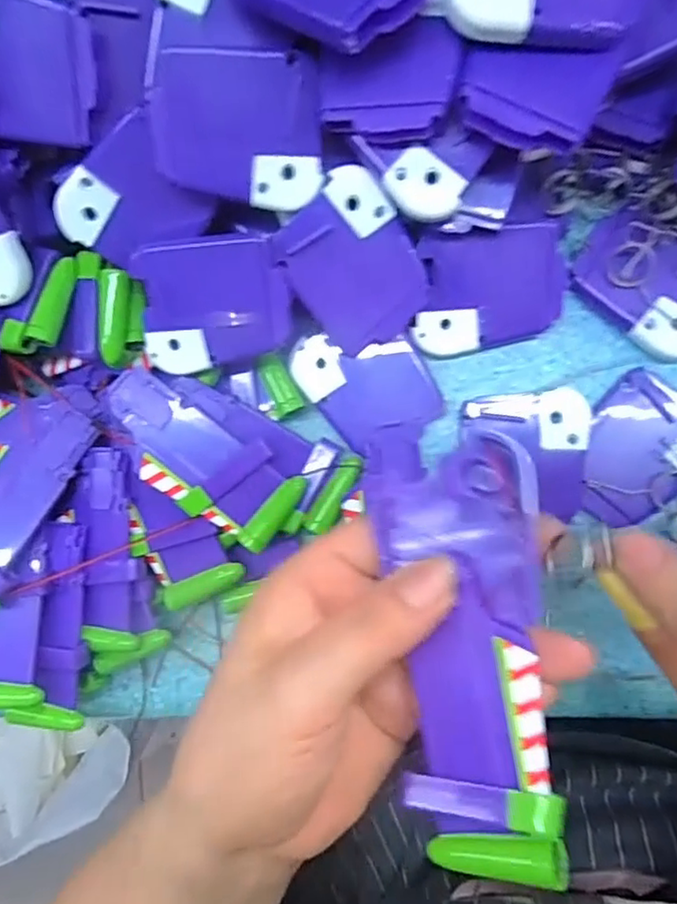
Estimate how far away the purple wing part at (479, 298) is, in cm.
25.8
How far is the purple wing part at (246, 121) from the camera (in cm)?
22.5
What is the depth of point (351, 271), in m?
0.247
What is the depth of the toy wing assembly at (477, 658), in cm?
18.9
